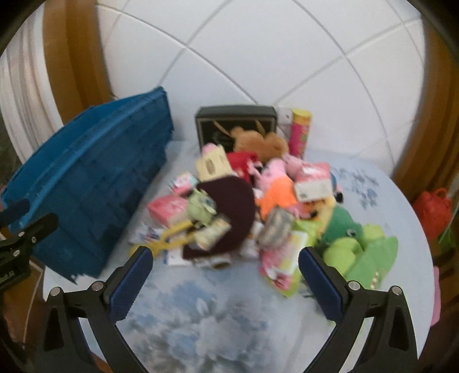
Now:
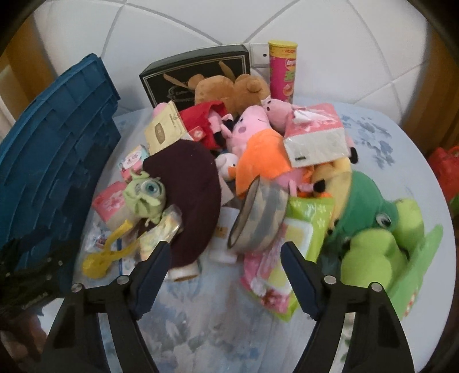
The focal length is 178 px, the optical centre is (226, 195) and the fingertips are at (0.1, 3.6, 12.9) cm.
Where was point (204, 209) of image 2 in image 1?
[244, 220]
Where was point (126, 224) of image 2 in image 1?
[189, 223]
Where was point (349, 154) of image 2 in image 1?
[335, 196]
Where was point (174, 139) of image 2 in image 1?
[223, 173]
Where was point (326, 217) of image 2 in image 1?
[316, 231]
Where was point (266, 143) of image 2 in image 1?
[283, 185]
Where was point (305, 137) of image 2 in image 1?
[307, 184]
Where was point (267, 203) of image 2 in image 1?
[282, 219]
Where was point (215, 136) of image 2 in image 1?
[251, 176]
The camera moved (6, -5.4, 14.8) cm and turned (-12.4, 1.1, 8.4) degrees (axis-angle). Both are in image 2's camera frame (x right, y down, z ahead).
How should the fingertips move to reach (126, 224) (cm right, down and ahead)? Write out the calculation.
In image 1: (189, 223)
Lens distortion: too large to triangulate
Depth by eye ≈ 22.9 cm
Right of the camera ≈ -14.6 cm
Down from the camera ≈ 4.2 cm
From the fingertips = (right, down, depth) − fingertips = (-14.6, 4.2, 22.9) − (0.1, 3.6, 12.9) = (-14.7, 0.6, 10.0) cm
Would closing now pinch that exact spot? no
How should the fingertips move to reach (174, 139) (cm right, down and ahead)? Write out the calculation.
In image 1: (223, 173)
Lens distortion: too large to triangulate
Depth by eye ≈ 30.6 cm
Right of the camera ≈ -9.5 cm
Down from the camera ≈ -10.5 cm
From the fingertips = (right, down, depth) − fingertips = (-9.5, -10.5, 30.6) − (0.1, 3.6, 12.9) = (-9.6, -14.1, 17.7) cm
Would closing now pinch that exact spot? no
